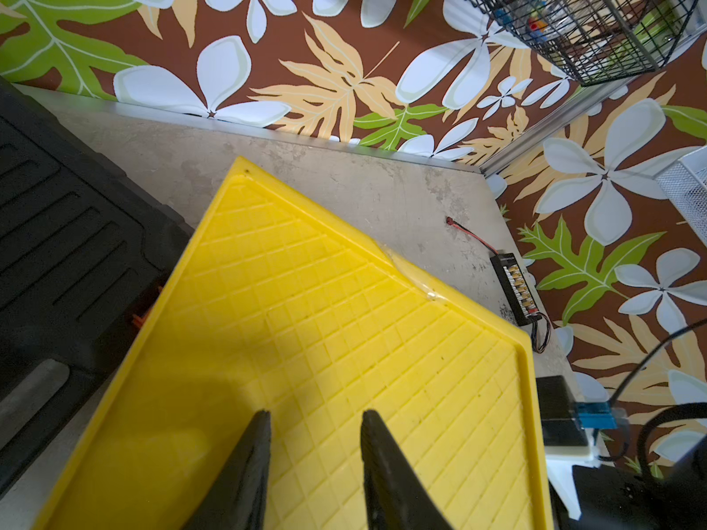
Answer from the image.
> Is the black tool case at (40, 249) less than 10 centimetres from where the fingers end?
No.
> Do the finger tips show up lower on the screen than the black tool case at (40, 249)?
Yes.
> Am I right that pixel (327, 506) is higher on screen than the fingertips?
No.
